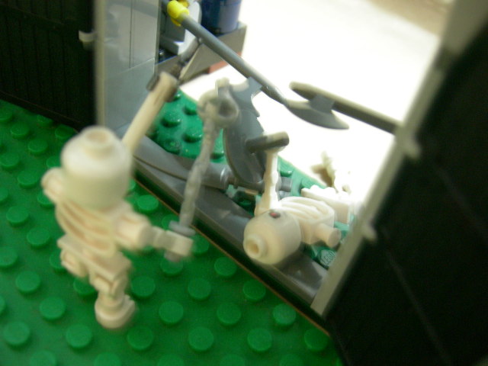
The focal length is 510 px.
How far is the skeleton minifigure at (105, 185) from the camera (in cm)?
9.1
